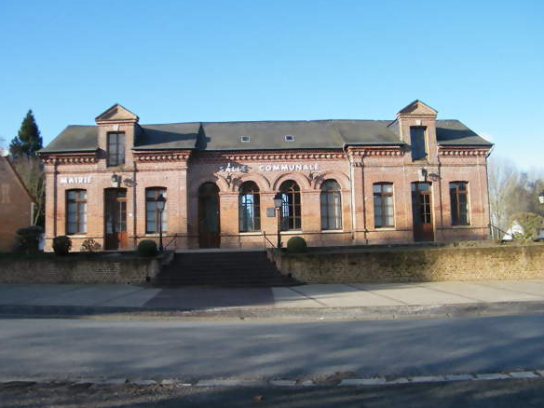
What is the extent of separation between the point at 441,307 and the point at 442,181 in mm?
13992

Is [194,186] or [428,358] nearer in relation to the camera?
[428,358]

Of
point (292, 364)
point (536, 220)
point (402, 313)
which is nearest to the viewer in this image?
point (292, 364)

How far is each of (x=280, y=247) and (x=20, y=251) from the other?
11472 mm

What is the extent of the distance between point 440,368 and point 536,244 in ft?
46.6

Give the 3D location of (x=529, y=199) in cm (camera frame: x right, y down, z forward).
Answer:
(3513, -57, 5551)

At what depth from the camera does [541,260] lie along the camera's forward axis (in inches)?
634

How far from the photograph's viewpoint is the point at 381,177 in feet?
74.0

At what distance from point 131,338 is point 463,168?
2121 cm

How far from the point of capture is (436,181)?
75.1 ft

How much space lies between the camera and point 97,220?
22.1 metres

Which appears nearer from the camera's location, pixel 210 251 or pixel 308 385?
pixel 308 385

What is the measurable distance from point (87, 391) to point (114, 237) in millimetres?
18788

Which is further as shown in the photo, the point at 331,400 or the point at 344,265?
the point at 344,265

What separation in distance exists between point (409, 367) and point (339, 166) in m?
18.1

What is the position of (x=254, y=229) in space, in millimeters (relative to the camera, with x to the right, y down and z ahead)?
(-941, 1406, 22544)

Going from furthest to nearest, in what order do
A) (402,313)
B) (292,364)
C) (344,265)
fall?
(344,265) > (402,313) > (292,364)

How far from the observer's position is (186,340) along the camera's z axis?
7.08 metres

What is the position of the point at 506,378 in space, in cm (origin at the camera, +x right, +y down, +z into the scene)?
(278, 207, 482)

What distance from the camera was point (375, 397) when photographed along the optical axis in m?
4.33

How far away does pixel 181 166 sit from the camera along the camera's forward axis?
72.2 ft

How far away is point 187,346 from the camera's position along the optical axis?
6640 mm

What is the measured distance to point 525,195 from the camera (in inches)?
2141
